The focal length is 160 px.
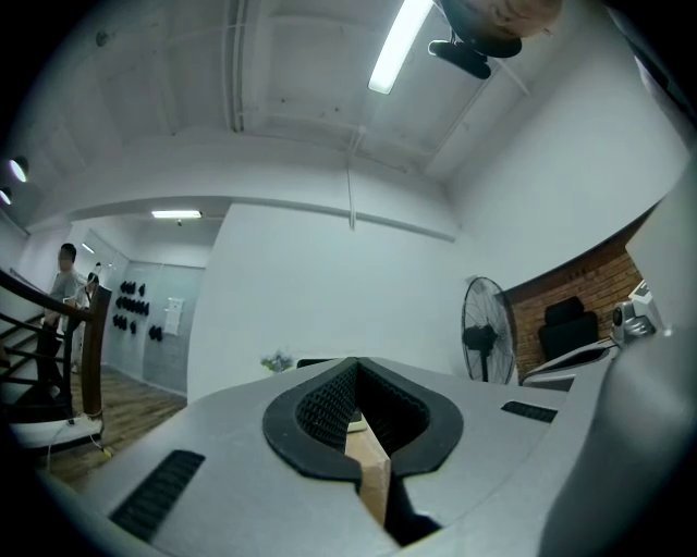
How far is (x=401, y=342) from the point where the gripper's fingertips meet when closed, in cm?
107.0

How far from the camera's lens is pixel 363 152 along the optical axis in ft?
5.402

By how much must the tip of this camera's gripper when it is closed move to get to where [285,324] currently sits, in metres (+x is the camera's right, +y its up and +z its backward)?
(-0.385, -0.218, -0.784)

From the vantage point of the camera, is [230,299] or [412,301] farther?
[412,301]

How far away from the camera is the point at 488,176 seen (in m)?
1.304

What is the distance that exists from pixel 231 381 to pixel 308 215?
1.220 m

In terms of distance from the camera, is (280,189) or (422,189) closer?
(280,189)

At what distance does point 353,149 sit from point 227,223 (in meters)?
1.457

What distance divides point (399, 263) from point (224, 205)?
1523mm

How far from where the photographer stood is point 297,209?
1222mm

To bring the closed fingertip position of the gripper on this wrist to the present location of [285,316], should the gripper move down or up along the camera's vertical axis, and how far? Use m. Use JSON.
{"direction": "down", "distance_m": 0.170}

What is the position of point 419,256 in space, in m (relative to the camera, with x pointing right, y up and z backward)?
(0.612, 0.195, -1.401)

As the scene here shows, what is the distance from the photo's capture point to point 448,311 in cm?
126.8

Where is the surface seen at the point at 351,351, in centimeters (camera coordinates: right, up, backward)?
(0.0, -44.6, -93.9)

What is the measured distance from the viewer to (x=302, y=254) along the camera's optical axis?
1090 mm

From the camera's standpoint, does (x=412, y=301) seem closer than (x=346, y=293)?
No

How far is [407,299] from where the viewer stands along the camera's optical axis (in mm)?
1193

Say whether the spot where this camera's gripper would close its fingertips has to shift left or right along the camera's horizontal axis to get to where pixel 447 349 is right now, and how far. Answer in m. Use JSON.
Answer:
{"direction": "right", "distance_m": 0.744}

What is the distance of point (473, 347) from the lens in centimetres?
87.0

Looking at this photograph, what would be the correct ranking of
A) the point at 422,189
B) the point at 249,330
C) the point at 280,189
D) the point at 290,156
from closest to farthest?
the point at 249,330 → the point at 280,189 → the point at 290,156 → the point at 422,189

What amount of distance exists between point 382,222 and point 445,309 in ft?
3.070

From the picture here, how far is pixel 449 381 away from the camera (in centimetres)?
6.5

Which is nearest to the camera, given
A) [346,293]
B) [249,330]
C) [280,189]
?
[249,330]

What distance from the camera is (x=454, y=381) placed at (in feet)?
0.210

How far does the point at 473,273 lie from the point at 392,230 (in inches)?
38.30

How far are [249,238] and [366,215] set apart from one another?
36.50 inches

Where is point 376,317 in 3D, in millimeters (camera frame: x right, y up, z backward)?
(166, -262, -1071)
